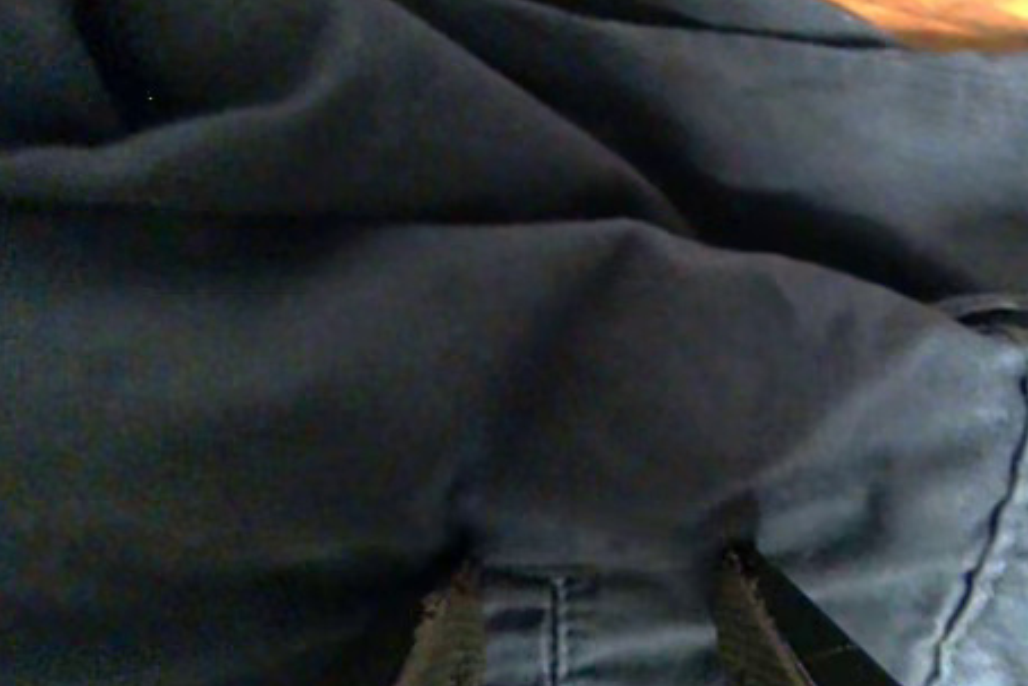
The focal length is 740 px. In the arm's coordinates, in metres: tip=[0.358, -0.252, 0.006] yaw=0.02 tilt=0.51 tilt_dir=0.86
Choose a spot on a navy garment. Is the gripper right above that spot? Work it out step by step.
Navy garment: at (431, 234)
Going straight down, the gripper lands at: (571, 564)
Offset right in the image ≈ -0.019 m
Offset up in the image ≈ 0.045 m
Image right, in the arm's axes = (cos(yaw), sin(yaw)) = (cos(0.02), sin(0.02)) = (1.000, 0.020)
Image up, in the arm's axes = (-sin(yaw), cos(yaw)) = (-0.020, 1.000)
Move = offset right * image right + offset up * image up = -0.019 * (1.000, 0.020) + 0.045 * (-0.020, 1.000) = (-0.020, 0.045) m
New position = tip + move = (0.358, -0.252) + (-0.020, 0.045) = (0.338, -0.207) m
Length of the move = sqrt((-0.020)^2 + 0.045^2) = 0.049 m
Lined up (within 0.02 m)? 0.049 >= 0.02, so no
